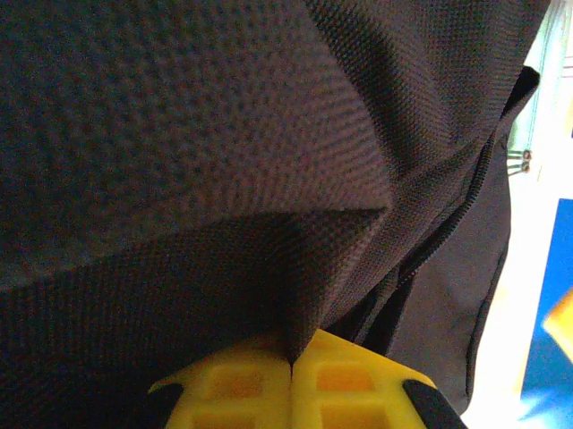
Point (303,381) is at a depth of 6.4 cm.
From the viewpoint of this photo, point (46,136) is 3.6 cm away.
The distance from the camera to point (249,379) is 6.8 cm.
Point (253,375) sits 6.9 cm from the camera.
